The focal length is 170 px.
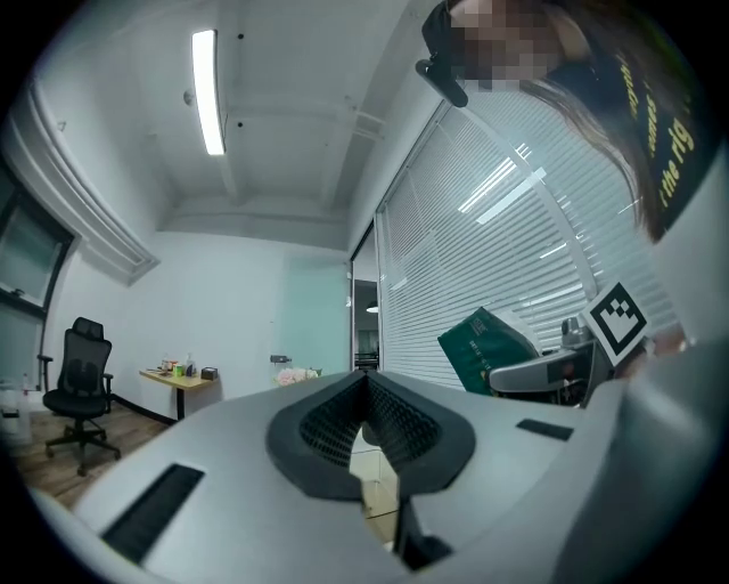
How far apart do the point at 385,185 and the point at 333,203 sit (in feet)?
5.807

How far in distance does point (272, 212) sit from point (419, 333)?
2831 mm

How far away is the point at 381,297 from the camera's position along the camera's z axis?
1.305 meters

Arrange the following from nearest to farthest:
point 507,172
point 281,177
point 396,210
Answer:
1. point 507,172
2. point 396,210
3. point 281,177

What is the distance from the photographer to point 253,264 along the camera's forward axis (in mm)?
2035

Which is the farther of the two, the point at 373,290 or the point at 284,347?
the point at 373,290

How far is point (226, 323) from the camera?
5.567ft

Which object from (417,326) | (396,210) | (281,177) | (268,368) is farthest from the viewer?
(281,177)

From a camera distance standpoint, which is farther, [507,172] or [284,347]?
[284,347]

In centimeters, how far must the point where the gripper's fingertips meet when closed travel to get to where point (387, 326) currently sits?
108.7

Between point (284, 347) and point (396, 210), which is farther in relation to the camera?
point (284, 347)

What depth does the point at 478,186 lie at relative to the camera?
1.843 ft

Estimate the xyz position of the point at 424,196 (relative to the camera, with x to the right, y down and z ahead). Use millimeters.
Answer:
(361, -558, 934)

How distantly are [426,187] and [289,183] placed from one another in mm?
2480

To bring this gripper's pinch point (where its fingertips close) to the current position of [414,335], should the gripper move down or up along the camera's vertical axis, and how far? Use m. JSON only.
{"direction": "down", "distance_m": 0.203}

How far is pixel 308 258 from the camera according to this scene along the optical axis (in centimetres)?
229.1

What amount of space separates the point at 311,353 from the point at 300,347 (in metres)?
0.146

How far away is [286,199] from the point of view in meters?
2.657

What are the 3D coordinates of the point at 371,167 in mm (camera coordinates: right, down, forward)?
(97, -1580, 1950)

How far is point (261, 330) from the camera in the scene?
1.799m

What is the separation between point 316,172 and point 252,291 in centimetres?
200.3

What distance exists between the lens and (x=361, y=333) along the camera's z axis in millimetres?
2406

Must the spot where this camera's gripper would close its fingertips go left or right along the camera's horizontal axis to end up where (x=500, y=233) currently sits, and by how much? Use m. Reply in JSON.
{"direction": "right", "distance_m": 0.458}

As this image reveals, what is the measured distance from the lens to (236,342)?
5.474 ft

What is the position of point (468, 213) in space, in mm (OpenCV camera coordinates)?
(438, -316, 624)

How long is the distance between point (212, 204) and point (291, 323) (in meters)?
2.519

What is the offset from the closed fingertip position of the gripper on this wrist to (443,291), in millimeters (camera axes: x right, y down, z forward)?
(353, -43, 633)
